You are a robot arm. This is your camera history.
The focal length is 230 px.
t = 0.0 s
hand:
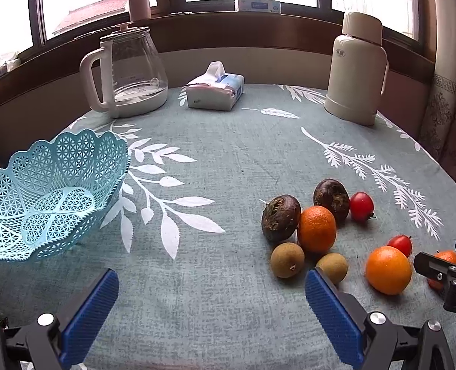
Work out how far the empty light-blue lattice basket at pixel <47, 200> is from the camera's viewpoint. 22.8 centimeters
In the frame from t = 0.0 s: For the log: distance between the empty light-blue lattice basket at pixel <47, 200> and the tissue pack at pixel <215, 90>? 34.4 centimeters
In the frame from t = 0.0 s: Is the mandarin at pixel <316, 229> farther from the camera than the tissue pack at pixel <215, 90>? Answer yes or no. no
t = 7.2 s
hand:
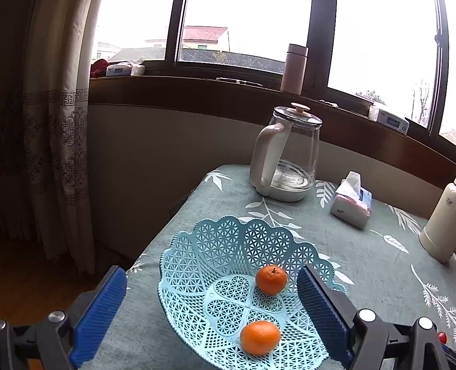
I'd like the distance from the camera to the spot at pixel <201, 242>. 28.1 centimeters
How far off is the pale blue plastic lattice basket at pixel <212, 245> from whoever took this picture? 29.1 centimeters
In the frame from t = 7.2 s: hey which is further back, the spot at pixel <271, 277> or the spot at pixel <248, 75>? the spot at pixel <248, 75>
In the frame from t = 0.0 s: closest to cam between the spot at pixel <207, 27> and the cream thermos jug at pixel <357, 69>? the cream thermos jug at pixel <357, 69>
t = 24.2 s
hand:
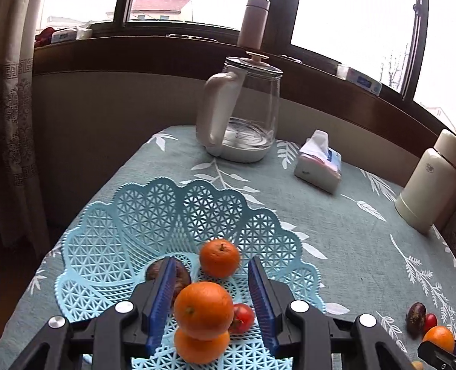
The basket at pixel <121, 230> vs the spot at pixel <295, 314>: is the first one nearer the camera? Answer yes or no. no
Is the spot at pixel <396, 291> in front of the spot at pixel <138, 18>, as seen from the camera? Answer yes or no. yes
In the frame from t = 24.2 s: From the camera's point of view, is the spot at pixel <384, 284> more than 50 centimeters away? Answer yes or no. no
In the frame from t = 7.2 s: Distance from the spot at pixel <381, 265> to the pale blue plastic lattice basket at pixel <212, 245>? 32.2 centimeters
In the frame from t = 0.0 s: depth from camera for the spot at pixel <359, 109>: 41.3 centimeters
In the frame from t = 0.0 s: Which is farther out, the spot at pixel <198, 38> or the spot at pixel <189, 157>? the spot at pixel <198, 38>
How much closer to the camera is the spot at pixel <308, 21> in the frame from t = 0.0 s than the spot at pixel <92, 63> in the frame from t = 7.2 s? 27.6 centimeters
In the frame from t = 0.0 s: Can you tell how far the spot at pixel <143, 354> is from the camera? 11.4 centimeters
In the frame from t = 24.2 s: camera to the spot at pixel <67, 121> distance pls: 65.8 centimeters
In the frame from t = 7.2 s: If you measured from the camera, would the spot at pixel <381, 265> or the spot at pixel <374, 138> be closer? the spot at pixel <381, 265>
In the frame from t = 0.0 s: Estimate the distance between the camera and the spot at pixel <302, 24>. 55.5 centimeters
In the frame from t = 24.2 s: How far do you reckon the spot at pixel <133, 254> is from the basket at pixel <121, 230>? 2.6 centimeters
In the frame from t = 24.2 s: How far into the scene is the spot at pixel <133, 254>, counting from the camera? 20.1 centimeters
